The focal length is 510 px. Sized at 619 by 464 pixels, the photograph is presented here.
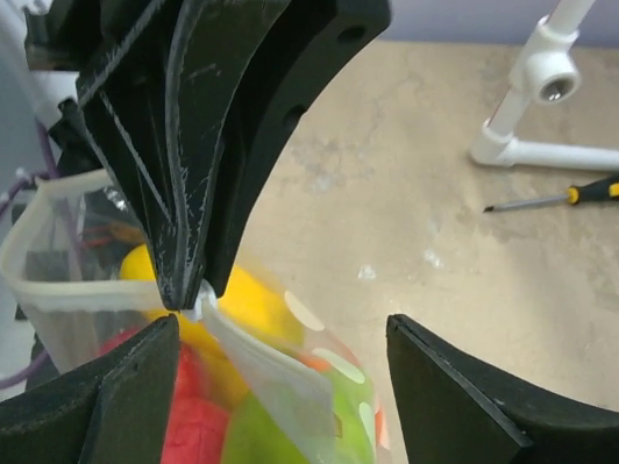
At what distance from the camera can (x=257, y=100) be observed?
0.471 feet

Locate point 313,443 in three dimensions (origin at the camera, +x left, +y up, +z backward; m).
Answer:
(-0.001, -0.077, -0.184)

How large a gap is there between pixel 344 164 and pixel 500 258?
18.7 cm

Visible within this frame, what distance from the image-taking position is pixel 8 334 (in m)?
0.41

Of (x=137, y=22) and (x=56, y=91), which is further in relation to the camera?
(x=56, y=91)

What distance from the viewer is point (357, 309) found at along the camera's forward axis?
1.528ft

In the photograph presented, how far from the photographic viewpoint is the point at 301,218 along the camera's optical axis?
509mm

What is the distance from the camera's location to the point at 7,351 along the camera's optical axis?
1.308ft

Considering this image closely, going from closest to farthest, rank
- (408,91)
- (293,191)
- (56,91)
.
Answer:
(56,91), (293,191), (408,91)

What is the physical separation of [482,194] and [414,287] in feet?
0.47

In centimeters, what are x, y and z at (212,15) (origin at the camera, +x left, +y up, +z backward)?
(2.1, 4.6, -10.6)

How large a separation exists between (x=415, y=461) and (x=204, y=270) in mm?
96

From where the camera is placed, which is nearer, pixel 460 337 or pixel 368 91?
pixel 460 337

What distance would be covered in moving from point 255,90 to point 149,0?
3.7 centimetres

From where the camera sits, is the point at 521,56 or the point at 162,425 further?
the point at 521,56

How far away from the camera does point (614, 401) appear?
452mm

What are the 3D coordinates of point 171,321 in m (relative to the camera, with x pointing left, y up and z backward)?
(0.037, -0.024, -0.135)

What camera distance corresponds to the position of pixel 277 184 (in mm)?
526

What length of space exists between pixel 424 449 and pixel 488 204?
0.47m

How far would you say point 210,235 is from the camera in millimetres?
172

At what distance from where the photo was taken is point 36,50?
15.2cm

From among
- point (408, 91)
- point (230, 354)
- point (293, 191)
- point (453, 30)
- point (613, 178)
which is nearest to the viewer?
point (230, 354)

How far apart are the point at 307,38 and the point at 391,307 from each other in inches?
14.68
